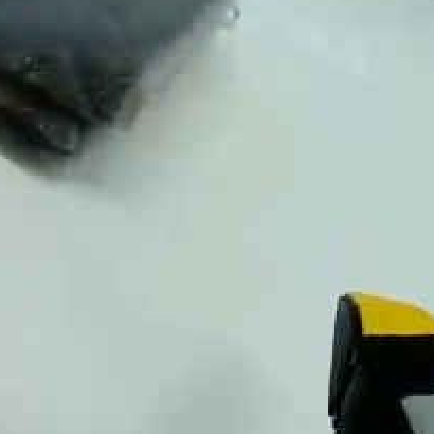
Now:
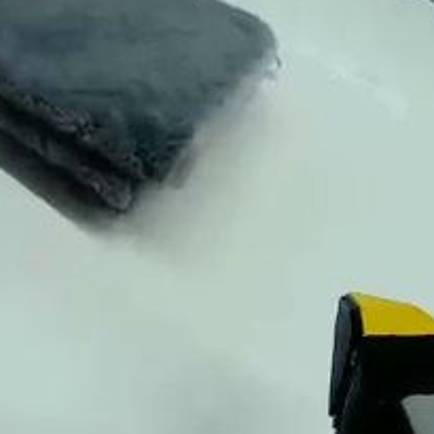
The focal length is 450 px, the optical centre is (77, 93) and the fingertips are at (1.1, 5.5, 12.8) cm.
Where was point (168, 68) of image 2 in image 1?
[120, 10]
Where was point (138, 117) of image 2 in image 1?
[87, 56]
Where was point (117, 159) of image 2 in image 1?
[63, 98]
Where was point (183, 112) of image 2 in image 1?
[134, 52]
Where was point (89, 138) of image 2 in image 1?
[34, 76]
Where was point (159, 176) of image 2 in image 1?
[109, 118]
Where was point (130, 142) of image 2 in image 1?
[76, 81]
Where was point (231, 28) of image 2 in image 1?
out of view
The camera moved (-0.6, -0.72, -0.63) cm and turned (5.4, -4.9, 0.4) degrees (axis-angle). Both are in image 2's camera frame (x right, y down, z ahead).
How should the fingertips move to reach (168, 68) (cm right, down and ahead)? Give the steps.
Same point in image 1: (120, 10)
Lens distortion: too large to triangulate
Depth ~ 20.2 cm
Right of the camera = (x - centre x) * depth / focal length = (168 - 77) * 20.2 / 450 = 4.1 cm
Down from the camera = (y - centre y) * depth / focal length = (68 - 93) * 20.2 / 450 = -1.1 cm
Offset = (right, down, depth) - fingertips = (4.1, -1.1, 20.2) - (1.1, 5.5, 12.8) = (3.0, -6.6, 7.4) cm
Between the fingers? no
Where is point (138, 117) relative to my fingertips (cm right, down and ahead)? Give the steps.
Same point in image 1: (87, 56)
Lens distortion: small
Corrected for the turn = (87, 56) rotated by (-5.4, 4.9, -0.4) degrees = (125, 98)
Disparity in y = 98 - 117 = -19 px
Pixels from centre = 98 - 93 = 5 px
Depth = (focal length * move down - pixels from centre * move ahead) / disparity = (450 * (-0.72) - 5 * (-0.63)) / (-19) = (-324 - (-3.15)) / (-19) = -320.85 / (-19) = 16.9 cm
Right of the camera = (x - centre x) * depth / focal length = (138 - 77) * 16.9 / 450 = 2.3 cm
Down from the camera = (y - centre y) * depth / focal length = (117 - 93) * 16.9 / 450 = 0.9 cm
Offset = (right, down, depth) - fingertips = (2.3, 0.9, 16.9) - (1.1, 5.5, 12.8) = (1.2, -4.6, 4.1) cm
Between the fingers? no
